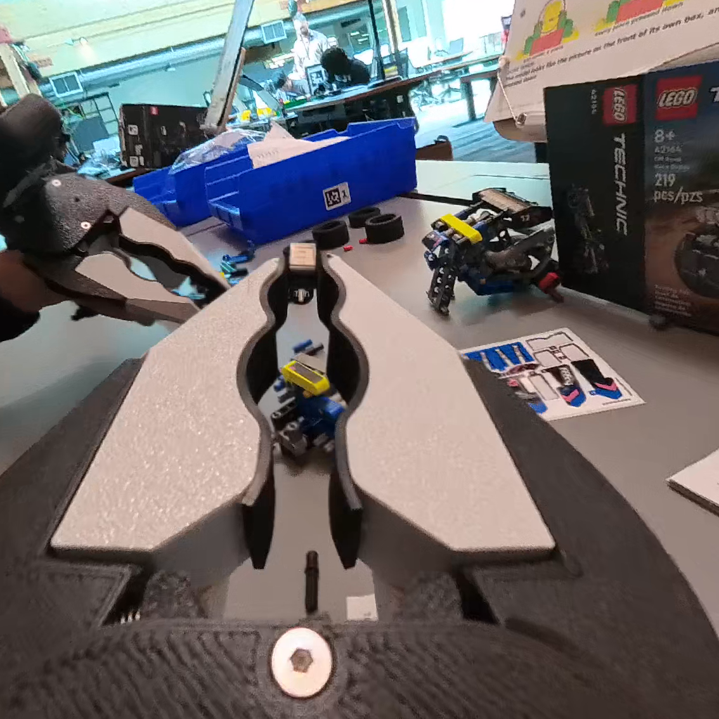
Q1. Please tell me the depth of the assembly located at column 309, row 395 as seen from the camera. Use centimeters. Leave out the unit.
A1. 26.9

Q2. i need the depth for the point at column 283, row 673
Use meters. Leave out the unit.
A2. 0.054

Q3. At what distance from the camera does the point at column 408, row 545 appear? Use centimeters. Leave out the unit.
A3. 7.1

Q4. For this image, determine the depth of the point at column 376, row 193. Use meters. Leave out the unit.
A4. 0.740

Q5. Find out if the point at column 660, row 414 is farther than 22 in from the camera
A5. No

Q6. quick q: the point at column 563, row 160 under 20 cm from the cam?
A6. No

